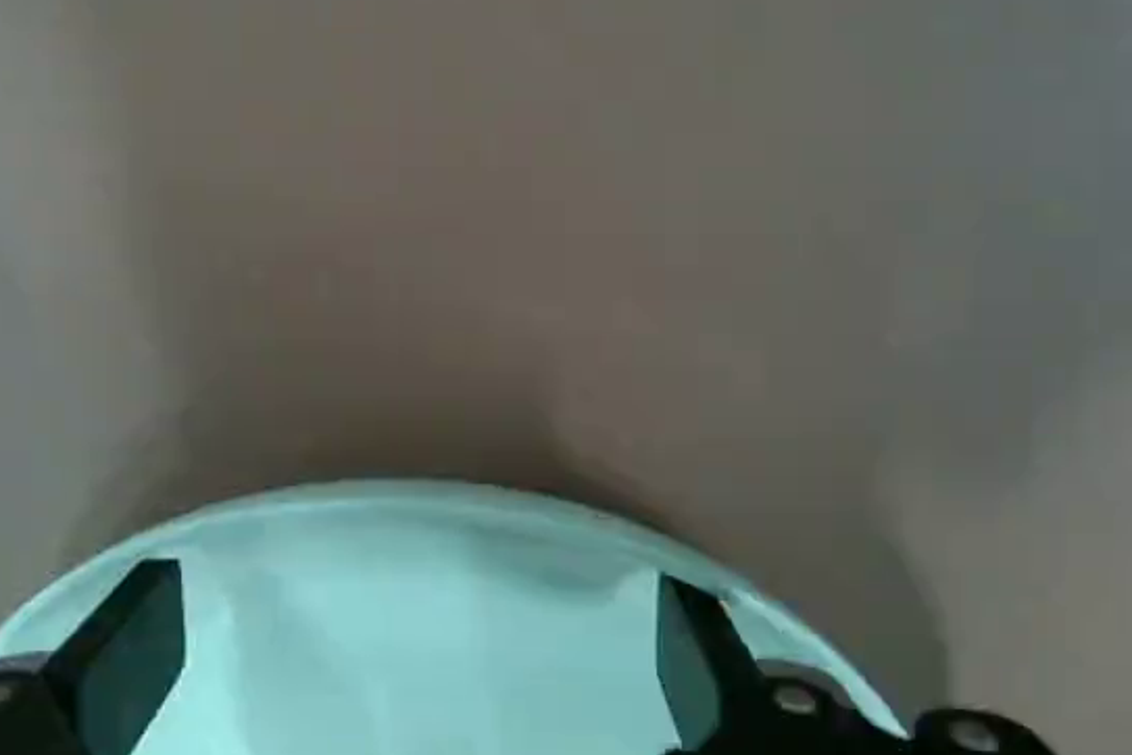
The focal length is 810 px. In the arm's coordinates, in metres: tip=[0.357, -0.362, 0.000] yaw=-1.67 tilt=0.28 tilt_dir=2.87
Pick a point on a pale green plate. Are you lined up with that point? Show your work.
Pale green plate: at (413, 582)
Going straight down, the gripper lands at: (425, 574)
Offset right in the image ~ -0.001 m
Offset up in the image ~ 0.002 m
Image right, in the arm's axes = (cos(yaw), sin(yaw)) = (cos(-1.67), sin(-1.67)) = (-0.099, -0.995)
Image up, in the arm's axes = (-sin(yaw), cos(yaw)) = (0.995, -0.099)
Move = offset right * image right + offset up * image up = -0.001 * (-0.099, -0.995) + 0.002 * (0.995, -0.099) = (0.002, 0.001) m
Goal = tip + move = (0.357, -0.362) + (0.002, 0.001) = (0.359, -0.361) m
Length of the move = sqrt(0.002**2 + 0.001**2) = 0.002 m
Lined up (within 0.02 m)? 0.002 < 0.02, so yes
